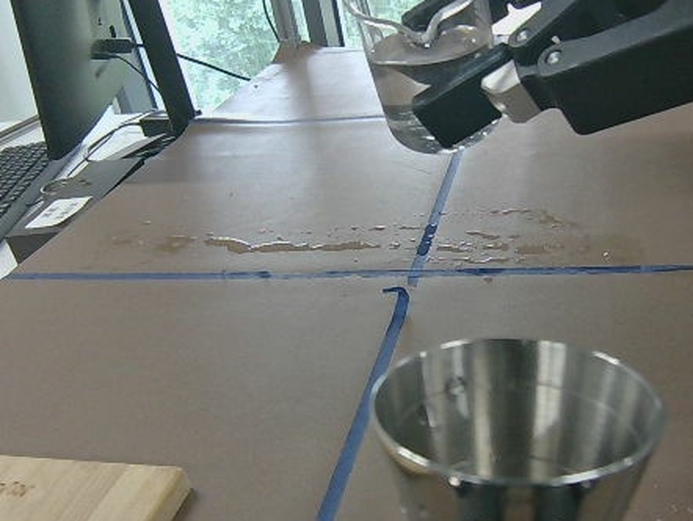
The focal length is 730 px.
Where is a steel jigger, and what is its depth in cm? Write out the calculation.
Pixel: (540, 512)
Edges: (399, 488), (634, 488)
Span in the image = 634 − 399 = 235 px
Physical span ≈ 6.2 cm
Depth = focal length × physical span ÷ span in the image = 730 × 6.2 ÷ 235 = 19.3 cm
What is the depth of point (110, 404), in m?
0.51
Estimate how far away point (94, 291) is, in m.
0.65
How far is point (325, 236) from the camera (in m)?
0.69
